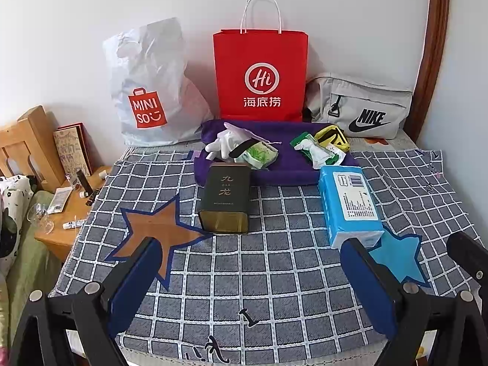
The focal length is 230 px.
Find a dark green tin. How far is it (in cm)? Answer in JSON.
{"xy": [224, 199], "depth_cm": 36.7}
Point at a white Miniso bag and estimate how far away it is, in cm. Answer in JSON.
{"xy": [147, 92], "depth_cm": 45.0}
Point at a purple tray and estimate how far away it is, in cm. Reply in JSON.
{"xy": [274, 171], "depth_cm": 46.0}
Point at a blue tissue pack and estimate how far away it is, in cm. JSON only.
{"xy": [350, 206], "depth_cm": 35.9}
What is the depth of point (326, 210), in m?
0.398
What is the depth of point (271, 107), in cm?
59.1
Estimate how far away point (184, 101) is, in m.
0.495
